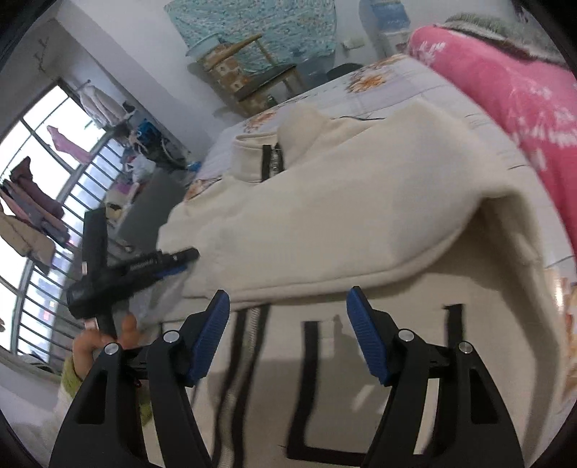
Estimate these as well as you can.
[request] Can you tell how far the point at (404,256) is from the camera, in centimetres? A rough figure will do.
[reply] Around 14 centimetres
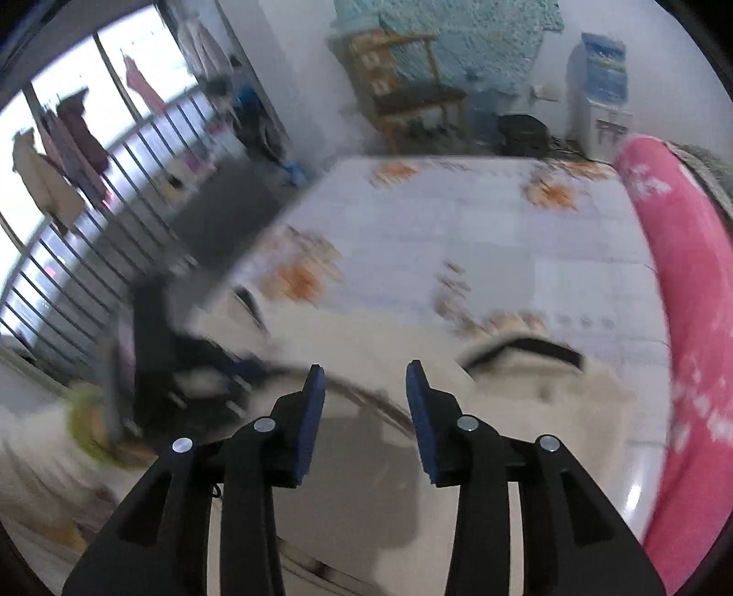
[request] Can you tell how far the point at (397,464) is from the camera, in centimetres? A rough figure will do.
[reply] Around 18 centimetres
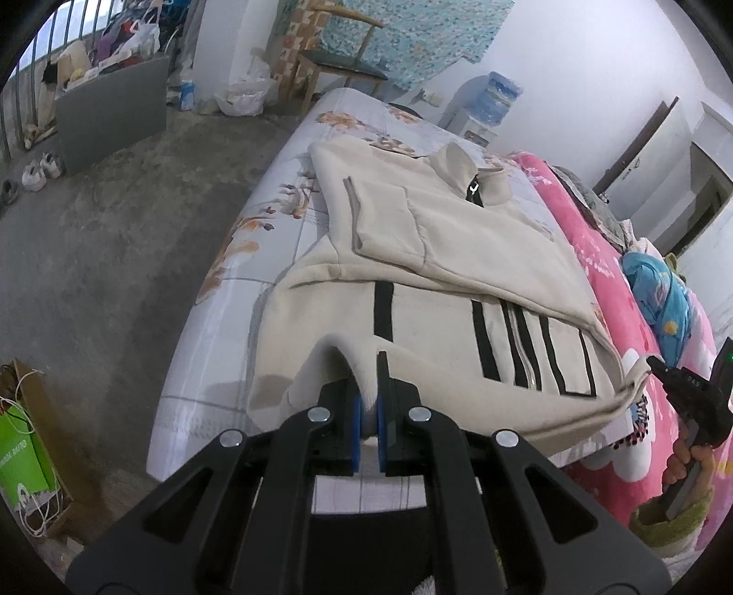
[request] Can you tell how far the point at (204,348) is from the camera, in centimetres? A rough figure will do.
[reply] Around 17 centimetres
